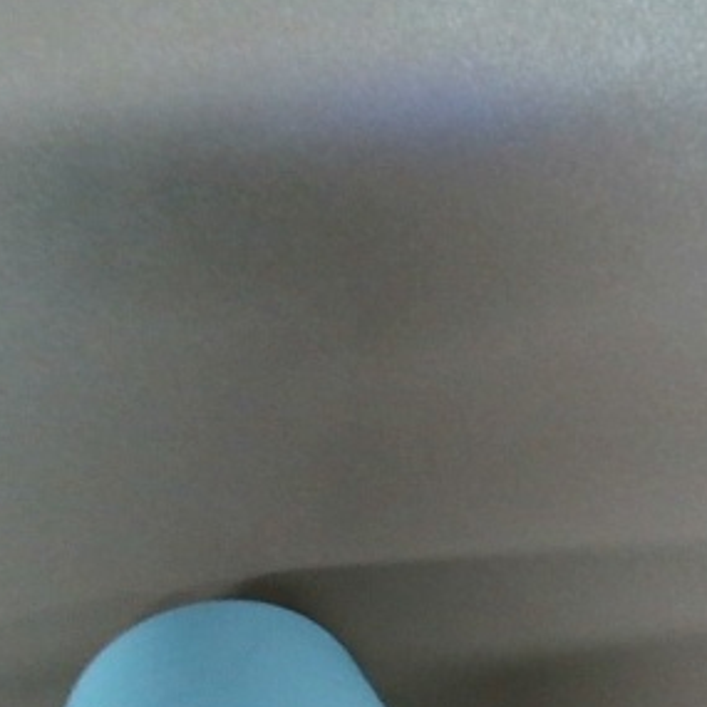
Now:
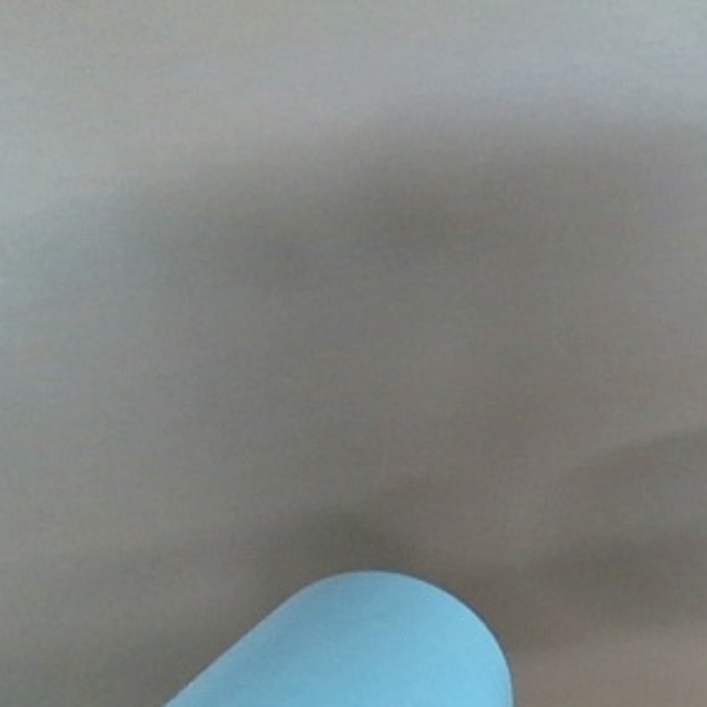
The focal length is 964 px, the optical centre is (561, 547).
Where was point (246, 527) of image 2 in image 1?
out of view
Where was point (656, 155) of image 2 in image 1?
[48, 108]
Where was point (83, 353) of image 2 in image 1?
out of view
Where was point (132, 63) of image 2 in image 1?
out of view
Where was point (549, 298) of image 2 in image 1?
out of view
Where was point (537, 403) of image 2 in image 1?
out of view
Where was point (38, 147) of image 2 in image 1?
out of view
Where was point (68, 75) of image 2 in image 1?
out of view
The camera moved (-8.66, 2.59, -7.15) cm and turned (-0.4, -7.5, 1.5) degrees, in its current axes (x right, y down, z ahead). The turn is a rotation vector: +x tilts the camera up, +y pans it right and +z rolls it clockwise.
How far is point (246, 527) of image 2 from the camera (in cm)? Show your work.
Match in image 1: out of view, so can't triangulate
Depth by eye ~ 28.3 cm
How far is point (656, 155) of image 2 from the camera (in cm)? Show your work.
Match in image 1: (48, 108)
Lens distortion: too large to triangulate
Depth by eye ~ 23.3 cm
